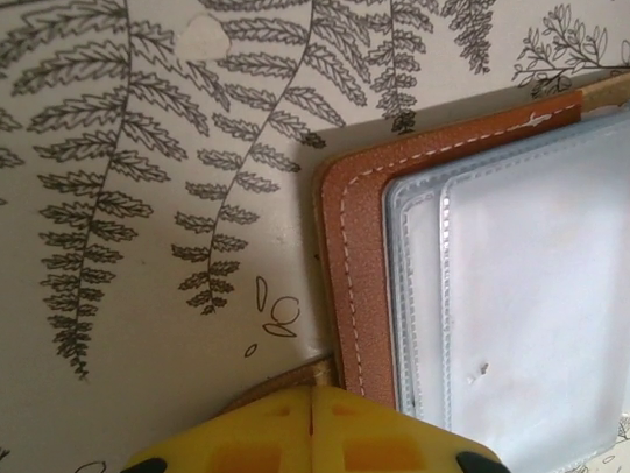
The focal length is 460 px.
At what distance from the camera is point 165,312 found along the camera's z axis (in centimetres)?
7.4

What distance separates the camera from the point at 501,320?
98 millimetres

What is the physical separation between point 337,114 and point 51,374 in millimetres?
61

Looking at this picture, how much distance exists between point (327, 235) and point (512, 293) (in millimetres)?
45

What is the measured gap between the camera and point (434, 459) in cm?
6.2

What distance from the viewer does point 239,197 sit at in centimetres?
7.2

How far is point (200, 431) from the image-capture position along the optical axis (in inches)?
2.74

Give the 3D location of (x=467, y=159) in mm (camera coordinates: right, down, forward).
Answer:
(27, -14, 80)

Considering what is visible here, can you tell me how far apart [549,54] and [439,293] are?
0.165ft

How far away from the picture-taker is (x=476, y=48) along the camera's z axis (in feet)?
0.263

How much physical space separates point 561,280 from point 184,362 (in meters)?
0.081

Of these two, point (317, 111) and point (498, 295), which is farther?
point (498, 295)

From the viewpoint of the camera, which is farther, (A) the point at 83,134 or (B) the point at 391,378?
(B) the point at 391,378

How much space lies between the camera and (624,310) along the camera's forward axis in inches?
4.58

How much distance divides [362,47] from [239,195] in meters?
0.030

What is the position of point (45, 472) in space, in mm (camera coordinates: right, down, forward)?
(-46, 40, 75)

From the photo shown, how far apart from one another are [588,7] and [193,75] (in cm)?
7.6

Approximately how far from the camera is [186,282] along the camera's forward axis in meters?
0.073

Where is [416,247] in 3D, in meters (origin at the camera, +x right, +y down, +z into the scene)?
(0.018, 0.002, 0.082)

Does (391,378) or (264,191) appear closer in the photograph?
(264,191)

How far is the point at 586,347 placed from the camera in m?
0.115
